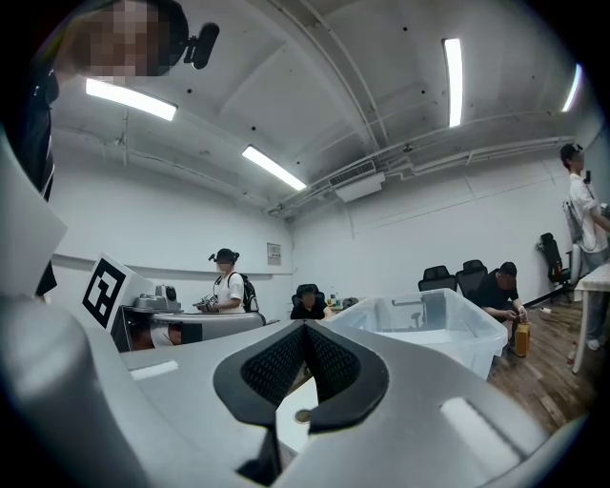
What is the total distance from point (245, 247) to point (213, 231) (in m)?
0.726

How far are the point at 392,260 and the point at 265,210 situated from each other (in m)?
2.995

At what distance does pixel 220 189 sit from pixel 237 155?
31.94 inches

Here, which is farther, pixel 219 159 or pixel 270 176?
pixel 270 176

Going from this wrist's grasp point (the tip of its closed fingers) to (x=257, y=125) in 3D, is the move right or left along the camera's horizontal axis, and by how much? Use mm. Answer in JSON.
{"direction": "left", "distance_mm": 690}

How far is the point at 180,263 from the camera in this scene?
73.19 inches

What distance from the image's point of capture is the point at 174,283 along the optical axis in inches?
68.58

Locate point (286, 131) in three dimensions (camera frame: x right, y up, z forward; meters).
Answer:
(-0.290, 1.795, 1.873)

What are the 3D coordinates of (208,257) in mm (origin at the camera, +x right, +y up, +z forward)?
(-1705, -203, 2249)

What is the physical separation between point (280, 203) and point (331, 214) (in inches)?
49.94

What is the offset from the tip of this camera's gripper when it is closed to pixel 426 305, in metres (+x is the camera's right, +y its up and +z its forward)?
(0.616, -0.244, 0.456)

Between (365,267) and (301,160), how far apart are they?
8.095 feet

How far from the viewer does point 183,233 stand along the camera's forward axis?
1970mm

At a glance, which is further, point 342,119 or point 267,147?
point 267,147

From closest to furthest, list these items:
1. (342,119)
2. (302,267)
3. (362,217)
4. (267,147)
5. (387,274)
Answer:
(342,119)
(267,147)
(387,274)
(362,217)
(302,267)

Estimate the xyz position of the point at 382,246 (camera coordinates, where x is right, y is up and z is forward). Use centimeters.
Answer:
(153.8, -0.2, 264.4)

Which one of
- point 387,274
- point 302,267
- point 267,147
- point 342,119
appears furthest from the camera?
point 302,267

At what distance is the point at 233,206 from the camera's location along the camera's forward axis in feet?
9.272

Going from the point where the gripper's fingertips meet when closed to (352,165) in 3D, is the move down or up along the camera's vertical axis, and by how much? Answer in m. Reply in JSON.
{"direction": "up", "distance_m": 1.379}

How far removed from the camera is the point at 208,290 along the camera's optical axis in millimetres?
2154

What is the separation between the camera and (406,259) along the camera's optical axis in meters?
2.333

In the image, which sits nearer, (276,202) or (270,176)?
(270,176)

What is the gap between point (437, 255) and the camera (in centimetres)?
200.3

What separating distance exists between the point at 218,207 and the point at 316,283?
2.752 meters

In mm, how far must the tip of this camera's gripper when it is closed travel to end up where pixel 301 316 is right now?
1659

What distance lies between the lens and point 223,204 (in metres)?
2.646

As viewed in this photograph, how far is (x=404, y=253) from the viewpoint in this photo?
93.37 inches
